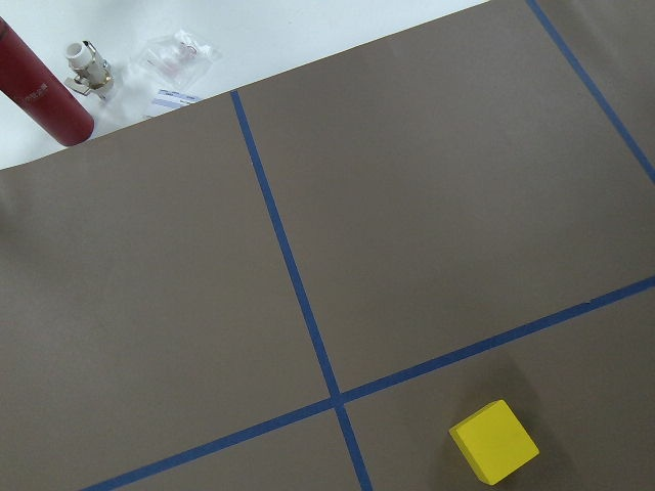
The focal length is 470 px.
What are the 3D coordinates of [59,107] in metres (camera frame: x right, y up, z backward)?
(-0.373, 0.195, -0.660)

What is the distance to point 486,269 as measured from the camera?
19.57 inches

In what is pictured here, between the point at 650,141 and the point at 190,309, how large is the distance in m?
0.54

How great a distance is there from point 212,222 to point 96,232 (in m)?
0.14

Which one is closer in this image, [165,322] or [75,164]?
[165,322]

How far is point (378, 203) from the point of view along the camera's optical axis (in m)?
0.54

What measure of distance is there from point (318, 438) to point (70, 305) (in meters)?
0.31

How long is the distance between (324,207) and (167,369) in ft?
0.80

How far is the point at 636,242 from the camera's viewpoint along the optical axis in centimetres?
49.1

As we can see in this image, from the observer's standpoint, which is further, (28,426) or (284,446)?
(28,426)

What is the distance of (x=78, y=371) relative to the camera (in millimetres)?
502

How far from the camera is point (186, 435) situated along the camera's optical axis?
1.540 feet

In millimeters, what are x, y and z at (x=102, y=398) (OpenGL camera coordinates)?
(-232, -156, -490)

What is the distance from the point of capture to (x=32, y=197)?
1.917 ft

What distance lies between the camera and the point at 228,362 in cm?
49.0

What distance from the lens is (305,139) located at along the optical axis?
0.57 m

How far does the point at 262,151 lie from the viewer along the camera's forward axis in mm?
574

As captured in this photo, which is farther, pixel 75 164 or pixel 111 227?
pixel 75 164

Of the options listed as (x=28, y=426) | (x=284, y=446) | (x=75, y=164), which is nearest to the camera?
(x=284, y=446)

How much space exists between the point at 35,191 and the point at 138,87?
0.811ft

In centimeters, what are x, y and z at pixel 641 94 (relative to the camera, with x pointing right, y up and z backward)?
(36.5, 17.8, -54.9)

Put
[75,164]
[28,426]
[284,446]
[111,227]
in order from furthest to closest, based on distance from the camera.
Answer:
[75,164], [111,227], [28,426], [284,446]

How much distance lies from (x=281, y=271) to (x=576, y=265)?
308mm
